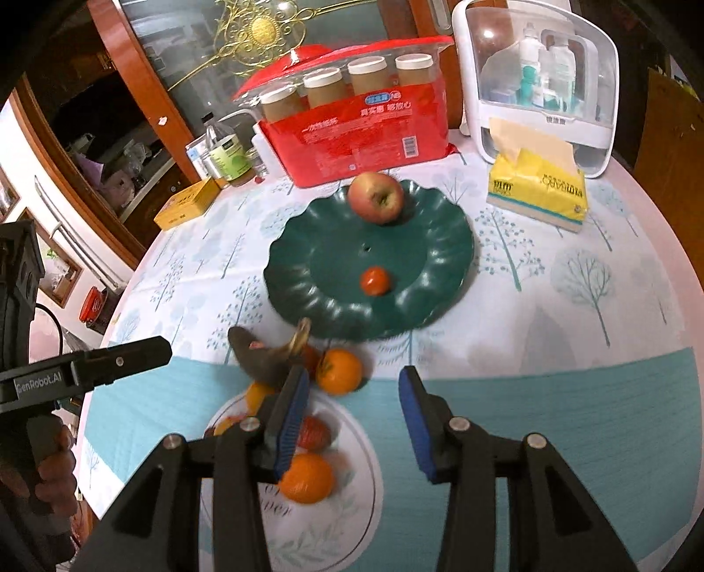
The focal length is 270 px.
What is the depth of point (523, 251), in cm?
26.0
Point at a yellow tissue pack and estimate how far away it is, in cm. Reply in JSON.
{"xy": [537, 189], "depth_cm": 24.7}
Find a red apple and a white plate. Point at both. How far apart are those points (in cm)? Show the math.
Red apple: at (376, 197), depth: about 29.0 cm
White plate: at (352, 506), depth: about 17.6 cm
Offset in the image plane: about 29.0 cm
Depth offset = 29.0 - 17.6 = 11.4 cm
Straight-line distance = sqrt(offset in the image plane^2 + depth offset^2) = sqrt(29.0^2 + 11.4^2) = 31.2 cm
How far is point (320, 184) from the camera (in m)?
0.441
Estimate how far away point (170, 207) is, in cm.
54.2
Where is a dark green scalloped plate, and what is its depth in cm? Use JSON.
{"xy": [423, 247], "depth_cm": 29.6}
